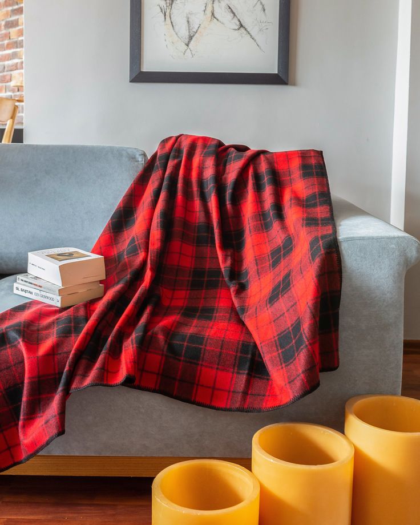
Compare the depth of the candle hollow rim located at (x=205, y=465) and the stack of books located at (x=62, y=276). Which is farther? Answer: the stack of books
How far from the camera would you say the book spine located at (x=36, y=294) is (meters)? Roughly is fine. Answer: 1.90m
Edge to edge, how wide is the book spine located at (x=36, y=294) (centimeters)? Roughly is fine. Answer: 2cm
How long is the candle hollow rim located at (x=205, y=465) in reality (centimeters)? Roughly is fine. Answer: 19cm
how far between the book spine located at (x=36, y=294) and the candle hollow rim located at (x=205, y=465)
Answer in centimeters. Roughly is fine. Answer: 64cm
